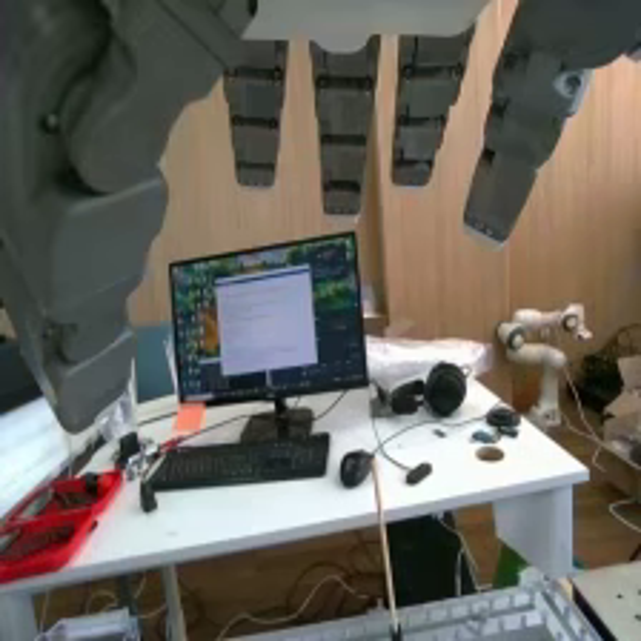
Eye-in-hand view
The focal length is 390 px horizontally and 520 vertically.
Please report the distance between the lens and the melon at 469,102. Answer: not found
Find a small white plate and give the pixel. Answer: not in this picture
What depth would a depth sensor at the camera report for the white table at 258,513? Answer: 80cm
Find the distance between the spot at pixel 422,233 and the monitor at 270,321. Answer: 166cm
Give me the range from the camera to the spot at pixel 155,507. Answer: 86cm
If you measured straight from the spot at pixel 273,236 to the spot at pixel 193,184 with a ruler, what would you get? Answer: 57cm
